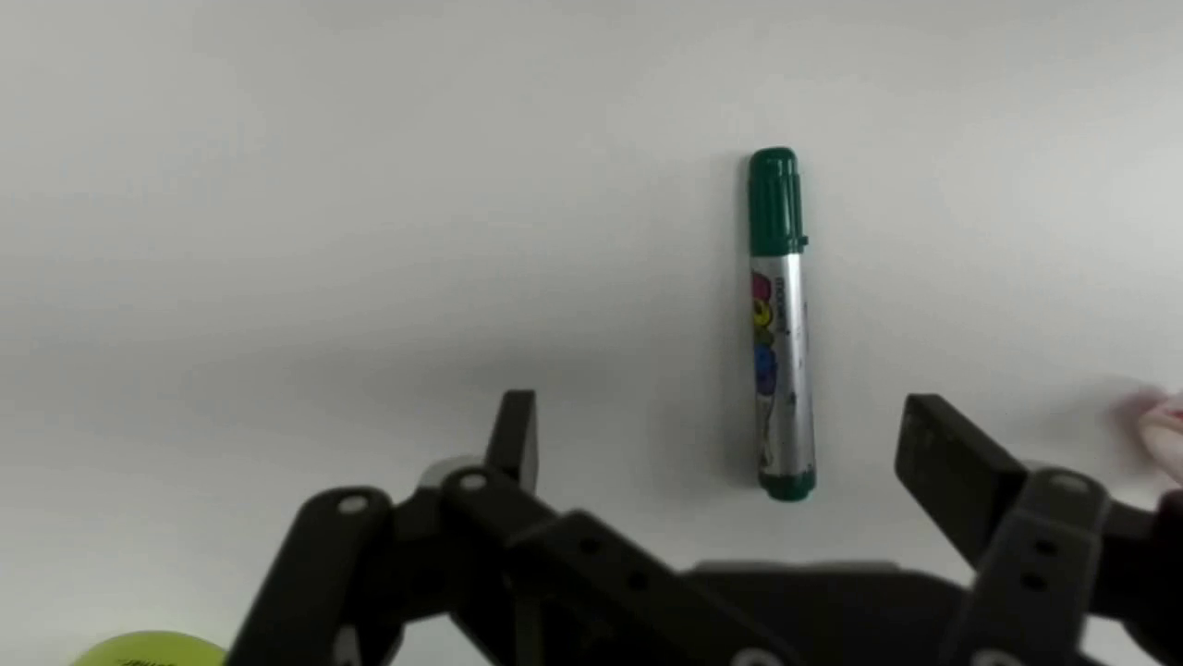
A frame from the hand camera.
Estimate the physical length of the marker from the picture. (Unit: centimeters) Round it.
12
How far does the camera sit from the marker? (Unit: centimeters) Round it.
22
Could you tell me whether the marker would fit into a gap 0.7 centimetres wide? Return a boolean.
false
